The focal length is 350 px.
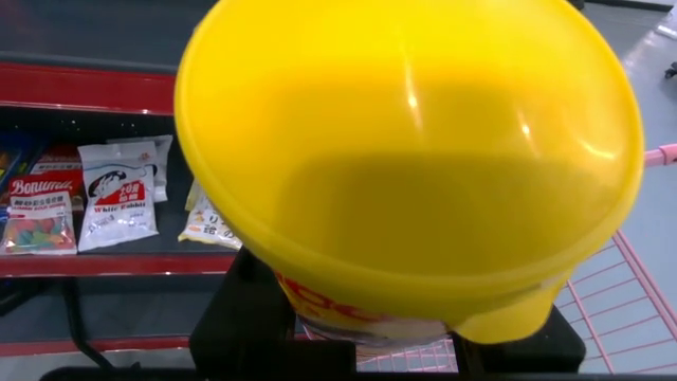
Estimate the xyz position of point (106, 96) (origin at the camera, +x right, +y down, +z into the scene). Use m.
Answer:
(-0.229, -0.094, 0.346)

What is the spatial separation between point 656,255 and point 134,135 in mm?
2137

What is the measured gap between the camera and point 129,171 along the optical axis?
70.5cm

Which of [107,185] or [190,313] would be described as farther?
[190,313]

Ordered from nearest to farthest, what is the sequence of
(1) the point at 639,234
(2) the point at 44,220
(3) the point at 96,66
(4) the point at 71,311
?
(3) the point at 96,66 < (2) the point at 44,220 < (4) the point at 71,311 < (1) the point at 639,234

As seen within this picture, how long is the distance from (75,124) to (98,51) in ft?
1.778

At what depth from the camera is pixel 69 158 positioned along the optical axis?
733 millimetres

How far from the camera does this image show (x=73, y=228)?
0.656 metres

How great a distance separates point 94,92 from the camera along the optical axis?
0.343m

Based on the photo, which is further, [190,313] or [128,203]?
[190,313]

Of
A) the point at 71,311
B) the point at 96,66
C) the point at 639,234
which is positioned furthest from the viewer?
the point at 639,234

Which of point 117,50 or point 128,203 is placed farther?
point 128,203

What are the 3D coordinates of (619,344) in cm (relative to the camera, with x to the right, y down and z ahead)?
(104.0, 56.3, 127.7)

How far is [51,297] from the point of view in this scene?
963 millimetres

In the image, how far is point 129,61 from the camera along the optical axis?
0.343 meters

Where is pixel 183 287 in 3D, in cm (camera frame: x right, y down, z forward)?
(-44.5, 28.0, 101.3)

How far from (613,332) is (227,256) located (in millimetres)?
1442

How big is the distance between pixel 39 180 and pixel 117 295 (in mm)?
444

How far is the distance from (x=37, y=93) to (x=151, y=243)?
15.54 inches

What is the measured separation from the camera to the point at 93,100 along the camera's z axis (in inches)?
13.61

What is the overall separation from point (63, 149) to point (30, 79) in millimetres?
524

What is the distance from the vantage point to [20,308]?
37.05 inches

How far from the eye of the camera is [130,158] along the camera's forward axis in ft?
2.364
